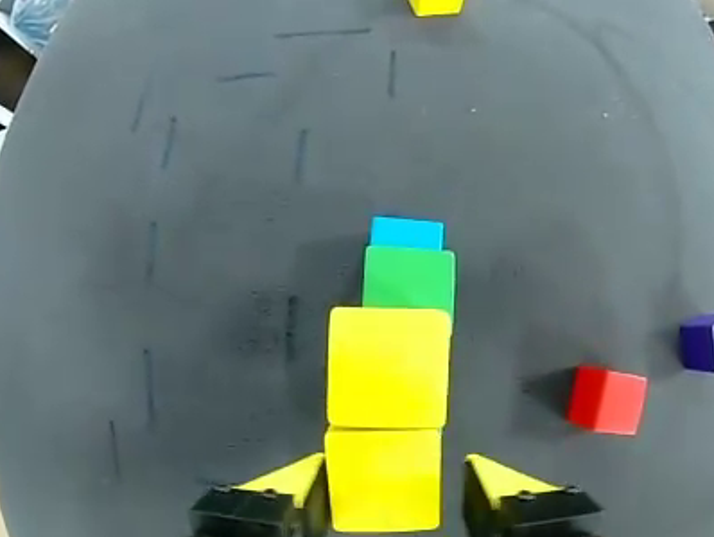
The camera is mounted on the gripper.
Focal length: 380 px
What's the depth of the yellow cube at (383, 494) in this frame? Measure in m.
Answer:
About 0.088 meters.
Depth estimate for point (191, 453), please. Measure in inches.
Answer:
About 6.8 inches.
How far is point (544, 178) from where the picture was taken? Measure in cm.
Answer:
About 18.8 centimeters.
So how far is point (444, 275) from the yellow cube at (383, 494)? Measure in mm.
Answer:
About 71 millimeters.
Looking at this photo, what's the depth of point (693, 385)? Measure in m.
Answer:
About 0.164 meters.
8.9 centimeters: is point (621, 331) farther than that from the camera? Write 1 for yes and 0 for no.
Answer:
1
